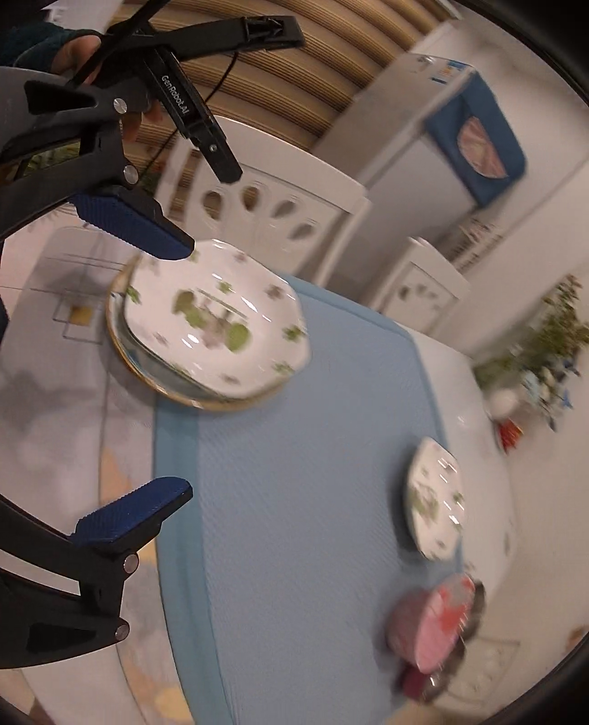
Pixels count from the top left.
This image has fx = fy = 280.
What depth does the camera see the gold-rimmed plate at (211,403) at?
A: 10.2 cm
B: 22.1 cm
B: 22.1 cm
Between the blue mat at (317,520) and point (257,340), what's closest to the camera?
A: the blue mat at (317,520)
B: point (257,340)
A: the blue mat at (317,520)
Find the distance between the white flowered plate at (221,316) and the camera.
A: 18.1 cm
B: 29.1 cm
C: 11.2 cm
B: 29.1 cm
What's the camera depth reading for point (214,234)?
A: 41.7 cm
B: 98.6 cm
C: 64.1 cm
A: 41.7 cm
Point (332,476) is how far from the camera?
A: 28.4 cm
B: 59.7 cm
A: 28.4 cm
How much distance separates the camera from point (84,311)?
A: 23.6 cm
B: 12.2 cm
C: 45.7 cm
A: 23.6 cm
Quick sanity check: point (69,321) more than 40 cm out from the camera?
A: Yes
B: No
B: No
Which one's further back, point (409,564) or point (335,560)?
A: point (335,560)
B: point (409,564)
B: point (409,564)
